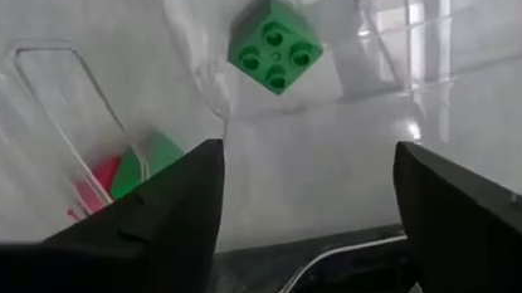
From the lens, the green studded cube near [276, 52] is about 192 millimeters away.
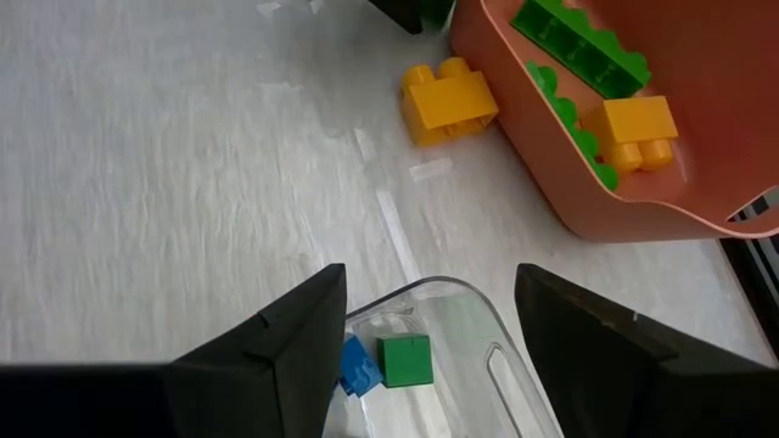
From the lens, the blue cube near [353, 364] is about 245 millimeters away.
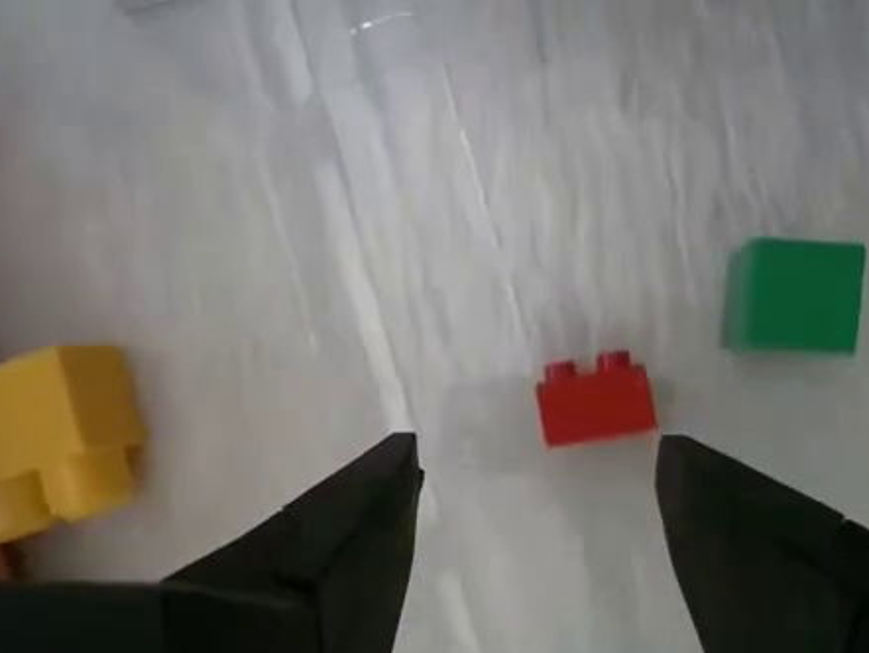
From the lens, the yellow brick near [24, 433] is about 211 millimeters away.
